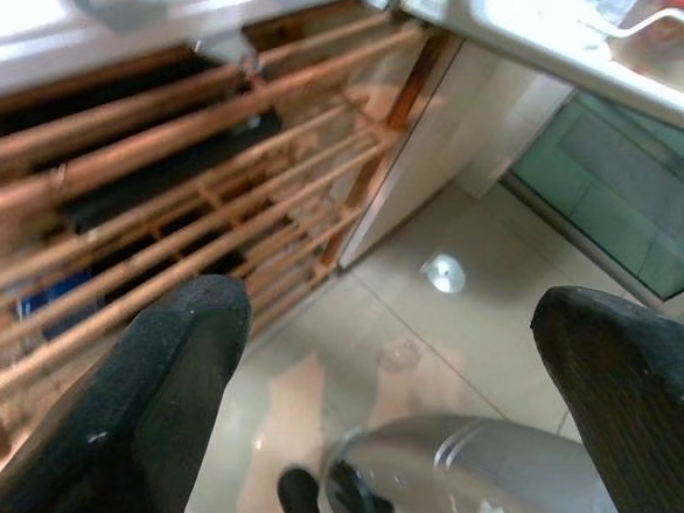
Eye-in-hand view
<question>Tell me the distance from the camera to the surface at [655, 382]. No need to be exact.</question>
<answer>6 cm</answer>
<question>Is the camera closer to the surface at [454, 397] than to the surface at [636, 355]? Answer yes or no.</question>
<answer>no</answer>
<question>I wonder if the surface at [278, 387] is further away from the camera than the surface at [584, 373]. Answer yes or no.</question>
<answer>yes</answer>
<question>Is it more than 4 cm from the camera to the surface at [186, 500]? Answer yes or no.</question>
<answer>yes</answer>
<question>If you measured straight from the surface at [584, 373] to the surface at [655, 382] with a ruler, what would you get? No need to be exact.</question>
<answer>2 cm</answer>
